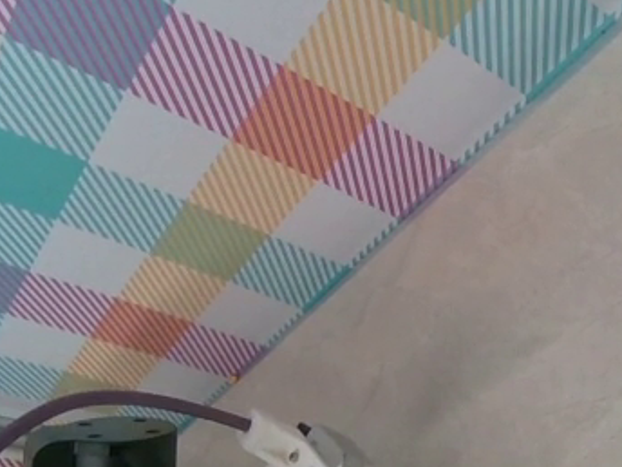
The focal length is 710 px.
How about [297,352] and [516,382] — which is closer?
[516,382]

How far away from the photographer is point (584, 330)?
41.5cm

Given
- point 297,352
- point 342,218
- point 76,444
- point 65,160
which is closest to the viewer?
point 76,444

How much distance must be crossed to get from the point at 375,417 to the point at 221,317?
0.926 feet

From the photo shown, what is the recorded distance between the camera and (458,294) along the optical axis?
540 millimetres

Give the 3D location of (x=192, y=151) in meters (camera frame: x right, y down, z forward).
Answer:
(-0.098, -0.068, 0.626)

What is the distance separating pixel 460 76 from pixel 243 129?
182mm

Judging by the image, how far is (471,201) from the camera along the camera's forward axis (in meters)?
0.568

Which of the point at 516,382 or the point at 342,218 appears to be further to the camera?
the point at 342,218

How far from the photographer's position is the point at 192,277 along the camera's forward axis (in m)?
0.755

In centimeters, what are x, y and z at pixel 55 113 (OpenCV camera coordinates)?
(-19.8, -9.3, 59.7)

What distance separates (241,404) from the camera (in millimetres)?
818

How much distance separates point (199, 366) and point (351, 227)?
0.310m

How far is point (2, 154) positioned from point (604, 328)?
0.498 m

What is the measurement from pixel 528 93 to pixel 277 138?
211 millimetres

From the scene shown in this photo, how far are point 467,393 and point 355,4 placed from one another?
288 mm

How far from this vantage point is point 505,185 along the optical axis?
535 millimetres

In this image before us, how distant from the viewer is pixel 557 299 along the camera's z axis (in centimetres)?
44.5

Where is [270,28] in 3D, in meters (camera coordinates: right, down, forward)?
(-0.028, -0.147, 0.535)

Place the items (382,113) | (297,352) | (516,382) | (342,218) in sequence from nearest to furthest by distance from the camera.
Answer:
(516,382), (382,113), (342,218), (297,352)

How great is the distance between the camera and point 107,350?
856mm

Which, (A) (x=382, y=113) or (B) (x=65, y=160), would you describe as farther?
(B) (x=65, y=160)

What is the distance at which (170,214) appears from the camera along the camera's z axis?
0.684 m
